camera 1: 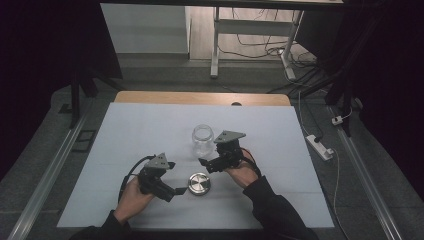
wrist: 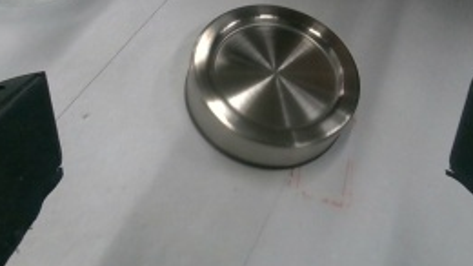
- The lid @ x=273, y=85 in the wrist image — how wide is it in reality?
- 6.7cm
